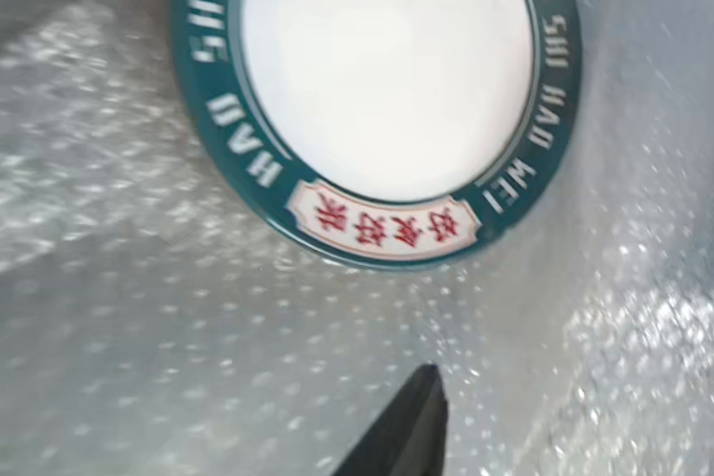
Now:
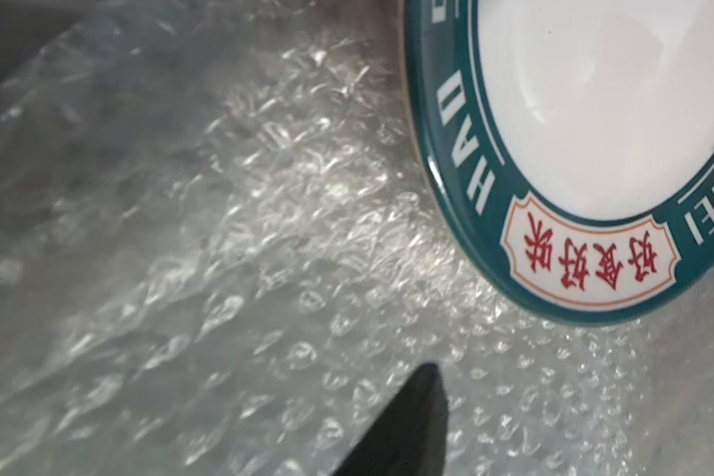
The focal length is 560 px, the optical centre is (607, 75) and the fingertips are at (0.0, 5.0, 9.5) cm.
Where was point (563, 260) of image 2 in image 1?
[358, 226]
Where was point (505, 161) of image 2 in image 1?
[290, 156]
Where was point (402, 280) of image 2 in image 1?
[216, 243]
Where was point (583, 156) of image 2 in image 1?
[367, 147]
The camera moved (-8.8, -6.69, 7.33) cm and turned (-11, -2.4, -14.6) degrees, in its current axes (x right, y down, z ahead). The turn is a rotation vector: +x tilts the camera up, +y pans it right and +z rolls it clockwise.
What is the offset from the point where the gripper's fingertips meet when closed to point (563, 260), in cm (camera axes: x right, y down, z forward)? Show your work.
Same point in image 1: (358, 226)
Lens distortion: small
Corrected for the turn = (358, 226) rotated by (11, 2.4, 14.6) degrees = (375, 53)
Parallax in y = 53 - 260 = -207 px
Pixels from centre = 53 - 75 = -22 px
Depth = (focal length · move down - pixels from centre · move ahead) / parallax = (560 · (-6.69) - (-22) · 7.33) / (-207) = (-3746.4 - (-161.26)) / (-207) = -3585.14 / (-207) = 17.3 cm
Right of the camera ≈ -1.4 cm
Down from the camera ≈ 5.4 cm
From the fingertips = (right, down, depth) - fingertips = (-1.4, 5.4, 17.3) - (0.0, 5.0, 9.5) = (-1.4, 0.4, 7.8) cm
Would closing now pinch that exact spot? no
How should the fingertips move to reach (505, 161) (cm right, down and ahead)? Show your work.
Same point in image 1: (290, 156)
Lens distortion: small
Corrected for the turn = (290, 156) rotated by (11, 2.4, 14.6) degrees = (322, -30)
Parallax in y = -30 - 161 = -191 px
Pixels from centre = -30 - 75 = -105 px
Depth = (focal length · move down - pixels from centre · move ahead) / parallax = (560 · (-6.69) - (-105) · 7.33) / (-191) = (-3746.4 - (-769.65)) / (-191) = -2976.75 / (-191) = 15.6 cm
Right of the camera ≈ -2.8 cm
Down from the camera ≈ 2.2 cm
From the fingertips = (right, down, depth) - fingertips = (-2.8, 2.2, 15.6) - (0.0, 5.0, 9.5) = (-2.8, -2.8, 6.1) cm
Would closing now pinch that exact spot? no
